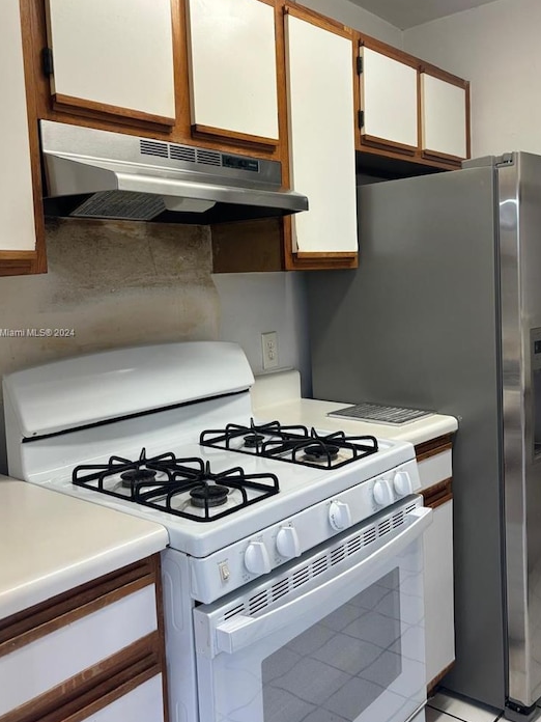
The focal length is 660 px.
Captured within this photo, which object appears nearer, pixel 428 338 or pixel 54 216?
pixel 54 216

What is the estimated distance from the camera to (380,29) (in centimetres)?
298

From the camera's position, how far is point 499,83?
2853mm

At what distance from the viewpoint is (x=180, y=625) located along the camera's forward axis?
1.24 meters

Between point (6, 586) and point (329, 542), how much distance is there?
0.71 metres

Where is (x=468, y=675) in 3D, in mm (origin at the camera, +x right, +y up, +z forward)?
(626, -991, 2138)

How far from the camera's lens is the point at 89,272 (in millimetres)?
1828

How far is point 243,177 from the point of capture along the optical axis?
5.77 feet

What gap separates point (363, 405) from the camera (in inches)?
91.5

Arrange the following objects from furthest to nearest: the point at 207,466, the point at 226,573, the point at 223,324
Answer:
the point at 223,324 > the point at 207,466 > the point at 226,573

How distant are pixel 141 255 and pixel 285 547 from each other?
1.01 metres

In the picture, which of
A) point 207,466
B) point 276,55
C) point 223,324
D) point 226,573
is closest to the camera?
point 226,573

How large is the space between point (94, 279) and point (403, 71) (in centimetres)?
141

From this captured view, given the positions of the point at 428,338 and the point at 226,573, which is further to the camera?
the point at 428,338

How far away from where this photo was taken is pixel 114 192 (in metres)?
1.41

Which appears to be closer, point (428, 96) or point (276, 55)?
point (276, 55)

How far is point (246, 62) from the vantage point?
178 cm

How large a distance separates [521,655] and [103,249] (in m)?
1.71

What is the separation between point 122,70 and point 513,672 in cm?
200

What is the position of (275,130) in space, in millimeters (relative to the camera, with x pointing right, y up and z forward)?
(13, 664, 1884)

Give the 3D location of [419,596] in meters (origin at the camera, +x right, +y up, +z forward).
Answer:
(0.39, -0.62, 1.78)

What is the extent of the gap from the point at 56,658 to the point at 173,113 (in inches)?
47.5

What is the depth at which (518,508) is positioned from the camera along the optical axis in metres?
1.97
